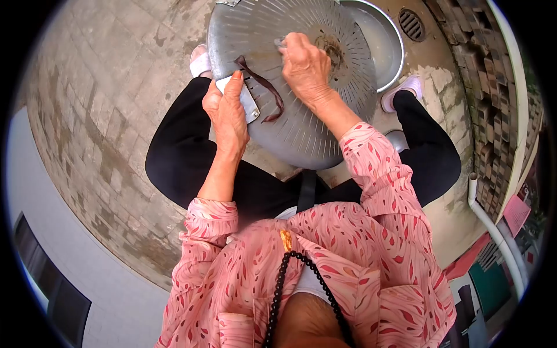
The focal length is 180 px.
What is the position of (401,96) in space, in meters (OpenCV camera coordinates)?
(0.382, -0.236, 0.421)

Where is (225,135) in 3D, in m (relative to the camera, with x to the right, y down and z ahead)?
(-0.070, -0.048, 0.224)

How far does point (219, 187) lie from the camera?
25.1cm

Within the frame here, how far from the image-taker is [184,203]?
270 mm

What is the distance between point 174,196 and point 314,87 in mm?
277

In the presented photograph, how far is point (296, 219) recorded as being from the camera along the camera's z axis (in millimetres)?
271

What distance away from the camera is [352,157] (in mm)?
255

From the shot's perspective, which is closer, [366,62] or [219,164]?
[219,164]

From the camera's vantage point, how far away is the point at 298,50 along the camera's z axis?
0.197 m

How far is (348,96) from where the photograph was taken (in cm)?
35.9

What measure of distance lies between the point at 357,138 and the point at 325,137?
109mm

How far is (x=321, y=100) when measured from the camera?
24.0 cm

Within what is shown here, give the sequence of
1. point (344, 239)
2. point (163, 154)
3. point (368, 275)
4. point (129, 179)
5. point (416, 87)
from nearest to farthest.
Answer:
point (368, 275) → point (344, 239) → point (163, 154) → point (416, 87) → point (129, 179)

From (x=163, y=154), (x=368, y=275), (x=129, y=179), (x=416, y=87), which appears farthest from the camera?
(x=129, y=179)

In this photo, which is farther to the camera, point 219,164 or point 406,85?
point 406,85

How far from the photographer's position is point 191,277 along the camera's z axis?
7.44 inches

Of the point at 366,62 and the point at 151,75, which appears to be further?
the point at 151,75

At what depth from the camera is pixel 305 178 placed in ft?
1.306

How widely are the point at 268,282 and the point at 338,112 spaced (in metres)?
0.241

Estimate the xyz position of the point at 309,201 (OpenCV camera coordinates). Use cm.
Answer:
(6.2, 5.9, 35.0)

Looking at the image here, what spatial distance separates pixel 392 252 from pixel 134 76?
931 millimetres

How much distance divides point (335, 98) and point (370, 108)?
0.269 metres

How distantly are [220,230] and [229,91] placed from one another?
0.672 feet
